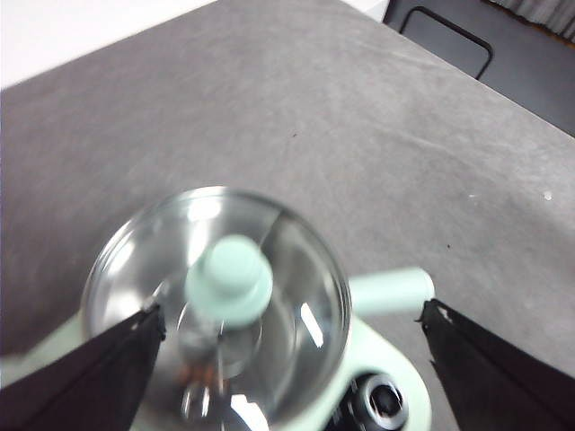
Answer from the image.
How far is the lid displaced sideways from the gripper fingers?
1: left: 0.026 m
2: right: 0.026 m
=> 1
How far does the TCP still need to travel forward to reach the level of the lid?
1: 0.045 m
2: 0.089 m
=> 2
